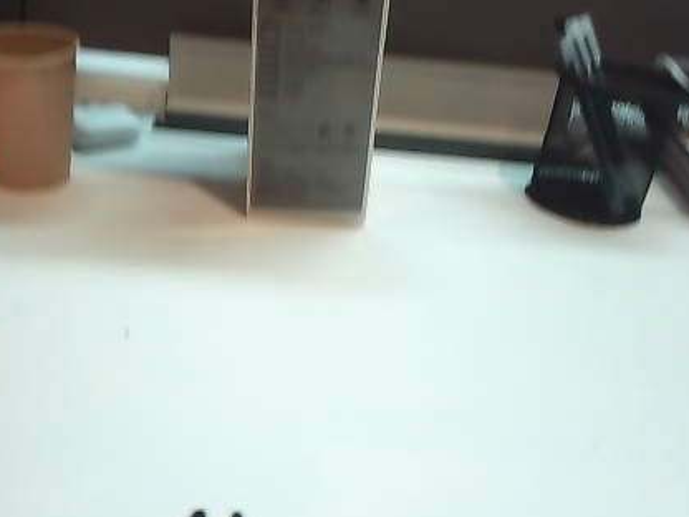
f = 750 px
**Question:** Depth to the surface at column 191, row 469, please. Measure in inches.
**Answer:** approximately 11.9 inches

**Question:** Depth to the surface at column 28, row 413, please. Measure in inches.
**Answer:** approximately 12.4 inches

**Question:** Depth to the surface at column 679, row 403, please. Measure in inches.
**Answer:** approximately 15.2 inches

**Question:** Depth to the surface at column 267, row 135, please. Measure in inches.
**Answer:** approximately 18.2 inches

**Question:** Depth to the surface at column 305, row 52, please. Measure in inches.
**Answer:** approximately 17.2 inches

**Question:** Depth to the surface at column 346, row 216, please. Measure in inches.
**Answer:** approximately 19.6 inches

